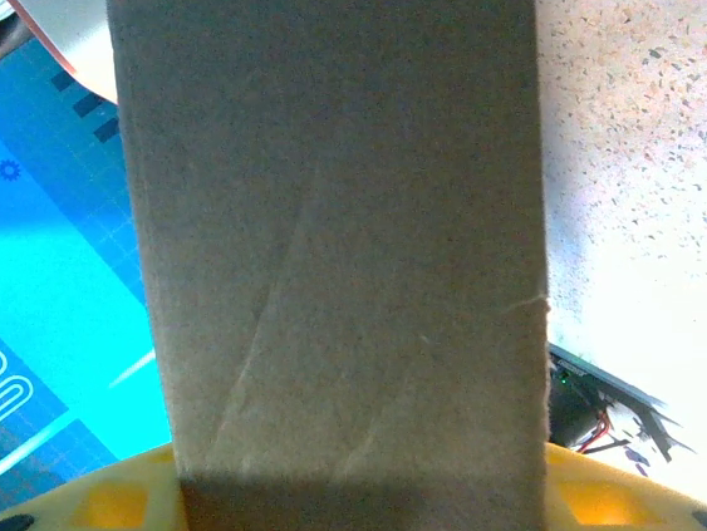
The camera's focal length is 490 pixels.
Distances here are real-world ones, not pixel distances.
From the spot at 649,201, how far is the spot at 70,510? 10.2 inches
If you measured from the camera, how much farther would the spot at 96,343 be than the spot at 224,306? 26.5 inches
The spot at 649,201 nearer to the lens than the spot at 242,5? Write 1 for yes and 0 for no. 0
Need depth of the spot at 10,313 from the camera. 28.0 inches
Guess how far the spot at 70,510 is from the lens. 2.5 inches
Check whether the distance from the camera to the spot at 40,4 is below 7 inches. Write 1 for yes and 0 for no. 0
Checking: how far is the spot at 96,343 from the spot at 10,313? 4.9 inches
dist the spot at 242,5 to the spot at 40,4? 12.3 inches
